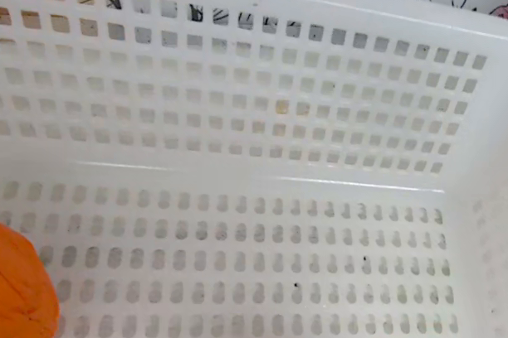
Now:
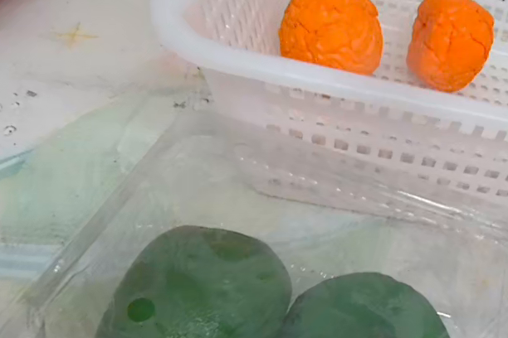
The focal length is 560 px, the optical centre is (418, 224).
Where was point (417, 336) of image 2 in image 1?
out of view
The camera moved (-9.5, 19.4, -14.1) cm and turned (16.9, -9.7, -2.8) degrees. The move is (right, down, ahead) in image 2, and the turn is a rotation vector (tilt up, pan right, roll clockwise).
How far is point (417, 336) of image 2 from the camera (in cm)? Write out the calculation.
Same point in image 1: out of view, so can't triangulate
Depth: about 20.5 cm
